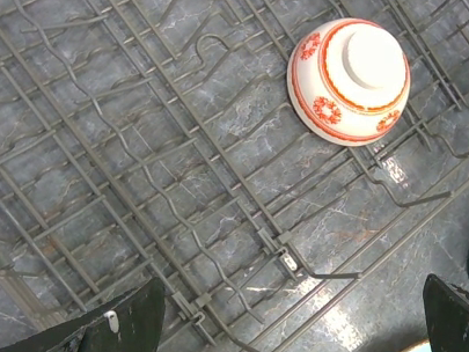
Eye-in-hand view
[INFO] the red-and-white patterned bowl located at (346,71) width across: 0.104 metres
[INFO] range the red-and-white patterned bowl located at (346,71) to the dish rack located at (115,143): 0.191 metres
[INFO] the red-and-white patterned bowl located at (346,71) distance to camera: 0.360 metres
